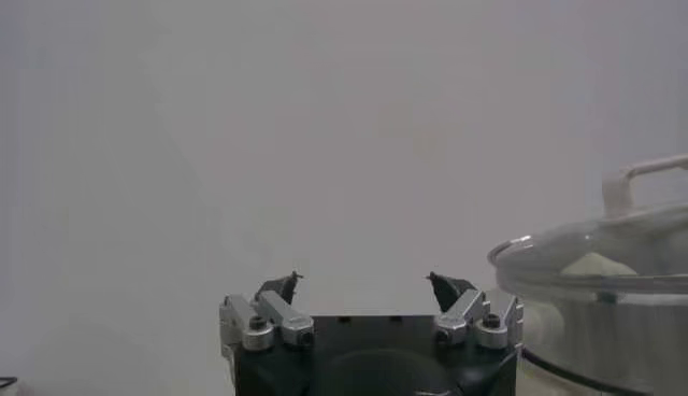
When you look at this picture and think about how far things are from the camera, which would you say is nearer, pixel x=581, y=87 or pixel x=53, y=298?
Pixel x=53, y=298
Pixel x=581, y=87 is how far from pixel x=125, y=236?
About 75.7 centimeters
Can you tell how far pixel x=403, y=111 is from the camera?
About 53.7 centimeters
